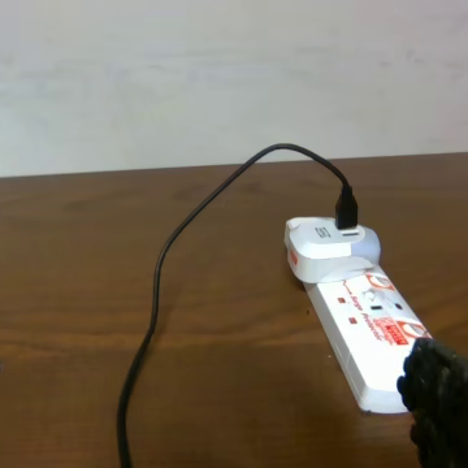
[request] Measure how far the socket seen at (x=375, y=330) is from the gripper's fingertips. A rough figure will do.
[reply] 24 cm
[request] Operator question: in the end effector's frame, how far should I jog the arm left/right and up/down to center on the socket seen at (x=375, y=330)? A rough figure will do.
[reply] right: 13 cm and down: 11 cm
